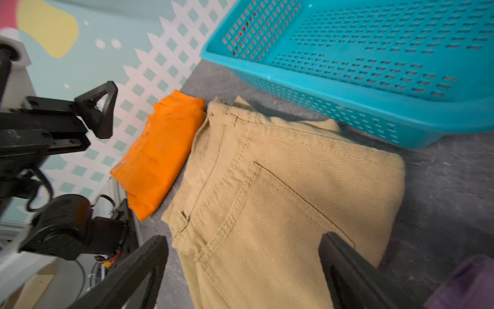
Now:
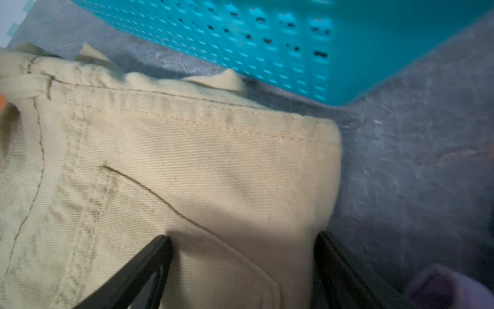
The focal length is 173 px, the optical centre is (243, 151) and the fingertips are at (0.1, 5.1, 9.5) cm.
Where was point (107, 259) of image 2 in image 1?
[250, 209]
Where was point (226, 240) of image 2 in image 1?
[321, 211]
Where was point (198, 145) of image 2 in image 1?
[312, 157]
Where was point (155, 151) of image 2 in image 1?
[287, 157]
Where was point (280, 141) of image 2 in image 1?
[362, 161]
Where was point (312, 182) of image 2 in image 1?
[381, 187]
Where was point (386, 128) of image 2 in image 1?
[454, 169]
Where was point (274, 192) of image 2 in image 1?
[356, 189]
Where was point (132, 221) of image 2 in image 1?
[266, 192]
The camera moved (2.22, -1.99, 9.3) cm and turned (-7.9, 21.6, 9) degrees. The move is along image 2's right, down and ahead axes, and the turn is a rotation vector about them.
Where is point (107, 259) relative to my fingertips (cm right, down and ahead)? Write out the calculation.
In image 1: (250, 209)
Lens distortion: small
With the camera's turn undone = (250, 209) rotated by (7.9, -21.6, -9) degrees = (191, 189)
Shift in x = 191 - 107 = 84 px
Pixels from centre = 191 - 243 = -52 px
Depth = (focal length × move right - pixels from centre × move ahead) / shift = (173 × 2.22 - (-52) × 9.3) / 84 = (384.06 - (-483.6)) / 84 = 867.66 / 84 = 10.3 cm
Right of the camera ≈ -8.1 cm
Down from the camera ≈ 6.0 cm
Offset = (right, down, depth) - fingertips = (-8.1, 6.0, 10.3) - (0.1, 5.1, 9.5) = (-8.2, 0.9, 0.8) cm
Would closing now pinch that exact spot? no
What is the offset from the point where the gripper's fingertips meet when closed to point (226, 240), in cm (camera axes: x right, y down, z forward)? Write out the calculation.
In image 1: (321, 211)
Lens distortion: small
With the camera's turn undone = (321, 211) rotated by (7.9, -21.6, -9) degrees = (255, 175)
Shift in y = 175 - 240 = -65 px
Pixels from centre = 175 - 151 = 24 px
Depth = (focal length × move down - pixels from centre × move ahead) / shift = (173 × (-1.99) - 24 × 9.3) / (-65) = (-344.27 - 223.2) / (-65) = -567.47 / (-65) = 8.7 cm
Right of the camera ≈ -0.8 cm
Down from the camera ≈ 4.2 cm
Offset = (right, down, depth) - fingertips = (-0.8, 4.2, 8.7) - (0.1, 5.1, 9.5) = (-0.9, -0.9, -0.8) cm
Would closing now pinch that exact spot? maybe
